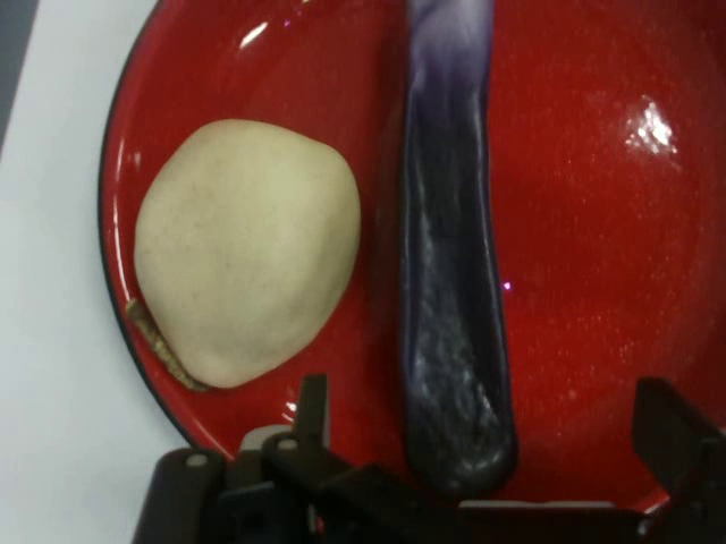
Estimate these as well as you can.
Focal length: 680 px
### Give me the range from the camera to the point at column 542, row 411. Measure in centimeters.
about 24.3 cm

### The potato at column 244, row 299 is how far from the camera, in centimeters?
about 20.8 cm

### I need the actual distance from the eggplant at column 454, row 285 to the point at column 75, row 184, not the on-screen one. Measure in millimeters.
about 158 mm

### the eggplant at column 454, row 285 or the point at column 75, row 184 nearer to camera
the eggplant at column 454, row 285

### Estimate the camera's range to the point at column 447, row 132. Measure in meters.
about 0.221 m

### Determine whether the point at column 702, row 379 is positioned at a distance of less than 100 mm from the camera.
nope

